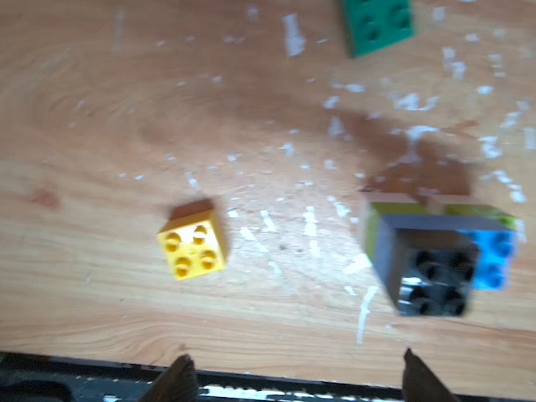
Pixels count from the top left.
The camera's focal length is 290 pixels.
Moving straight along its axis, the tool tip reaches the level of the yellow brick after 8.1 cm.
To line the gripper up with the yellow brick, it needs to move 6.1 cm to the left.
